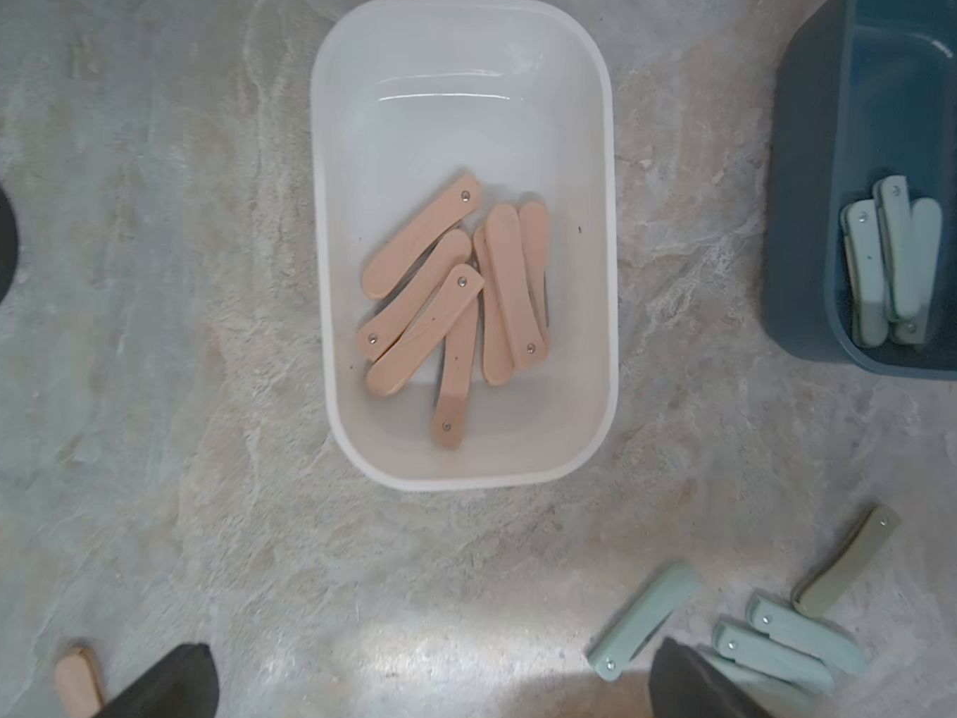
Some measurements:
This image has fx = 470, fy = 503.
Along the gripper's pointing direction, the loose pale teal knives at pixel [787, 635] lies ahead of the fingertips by 167 millimeters.
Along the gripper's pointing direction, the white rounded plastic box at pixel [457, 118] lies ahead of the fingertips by 285 millimeters.
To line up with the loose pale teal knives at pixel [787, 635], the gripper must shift right.
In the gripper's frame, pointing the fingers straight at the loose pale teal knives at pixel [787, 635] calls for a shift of 254 millimeters right and 211 millimeters down.
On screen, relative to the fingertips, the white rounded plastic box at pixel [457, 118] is higher.
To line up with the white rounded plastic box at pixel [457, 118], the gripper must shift right.
